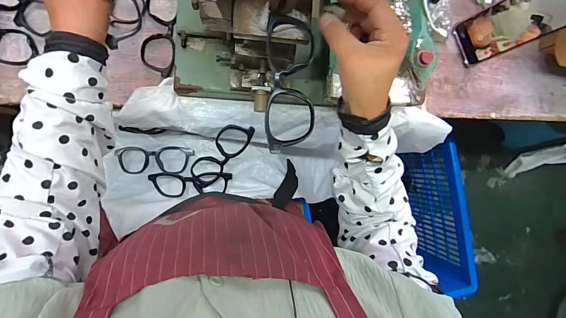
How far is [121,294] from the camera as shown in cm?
25.1

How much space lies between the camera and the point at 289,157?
716 mm

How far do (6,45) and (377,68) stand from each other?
496 millimetres

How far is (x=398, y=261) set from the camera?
0.328m

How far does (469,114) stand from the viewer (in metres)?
0.556

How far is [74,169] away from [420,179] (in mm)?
1063

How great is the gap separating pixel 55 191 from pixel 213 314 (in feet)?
0.667

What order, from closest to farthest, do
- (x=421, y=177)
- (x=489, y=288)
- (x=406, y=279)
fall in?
(x=406, y=279) < (x=421, y=177) < (x=489, y=288)

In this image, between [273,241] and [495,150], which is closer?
[273,241]

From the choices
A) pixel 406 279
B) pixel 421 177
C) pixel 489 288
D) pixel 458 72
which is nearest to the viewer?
pixel 406 279

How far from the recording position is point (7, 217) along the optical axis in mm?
295

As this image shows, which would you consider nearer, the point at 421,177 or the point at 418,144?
the point at 418,144

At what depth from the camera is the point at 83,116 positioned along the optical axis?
1.056ft

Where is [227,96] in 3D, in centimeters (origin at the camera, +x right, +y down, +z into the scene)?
(-8.0, -8.9, 44.3)

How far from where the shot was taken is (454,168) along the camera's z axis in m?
0.940

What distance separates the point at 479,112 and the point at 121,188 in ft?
2.127

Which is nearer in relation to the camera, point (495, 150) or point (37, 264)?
point (37, 264)

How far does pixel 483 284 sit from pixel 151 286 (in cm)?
162.7

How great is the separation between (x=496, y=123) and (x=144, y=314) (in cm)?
156.4

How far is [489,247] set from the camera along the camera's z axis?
4.579 ft

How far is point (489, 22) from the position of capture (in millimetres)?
501

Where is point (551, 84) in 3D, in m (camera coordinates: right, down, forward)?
(0.507, -0.140, 0.588)

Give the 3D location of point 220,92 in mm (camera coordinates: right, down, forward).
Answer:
(-88, -94, 440)
